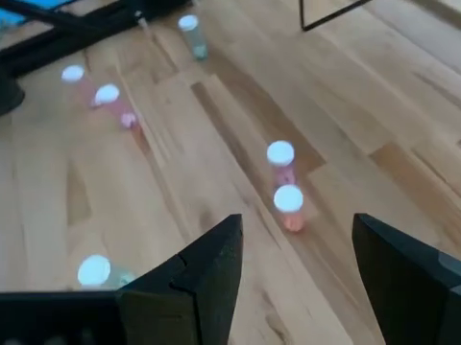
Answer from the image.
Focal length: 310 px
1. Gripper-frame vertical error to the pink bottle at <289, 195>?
64 millimetres down.
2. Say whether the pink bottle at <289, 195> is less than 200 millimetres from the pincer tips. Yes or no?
Yes.
